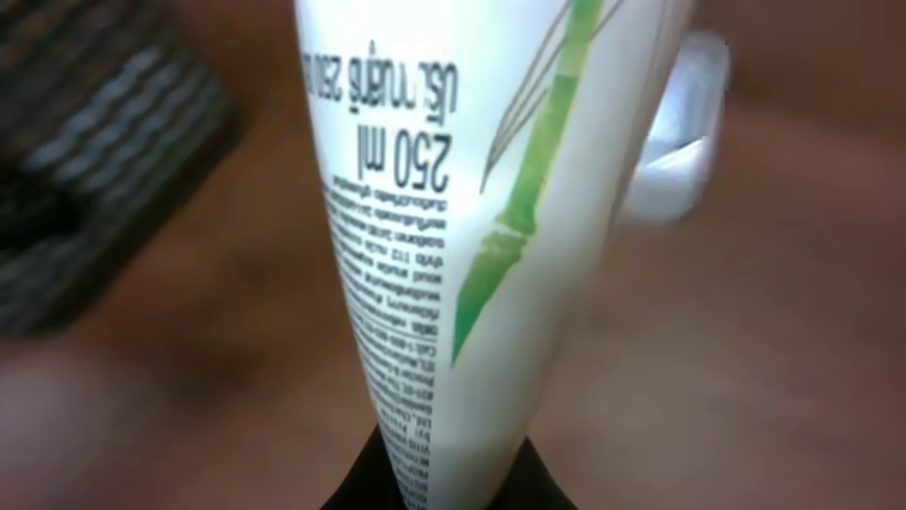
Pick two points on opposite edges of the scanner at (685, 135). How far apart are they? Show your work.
True span ≈ 14.7 cm
Edges: (655, 220), (720, 37)
Apparent span = √((720 − 655)² + (220 − 37)²) = 194 px
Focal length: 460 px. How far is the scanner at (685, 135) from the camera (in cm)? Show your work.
Distance from the camera = focal length × true span ÷ apparent span = 460 × 14.7 ÷ 194 = 34.9 cm
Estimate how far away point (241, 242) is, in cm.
48.2
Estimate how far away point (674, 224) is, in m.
0.390
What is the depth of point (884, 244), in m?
0.348
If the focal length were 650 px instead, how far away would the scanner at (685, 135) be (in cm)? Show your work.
Distance from the camera = focal length × true span ÷ apparent span = 650 × 14.7 ÷ 194 = 49.3 cm
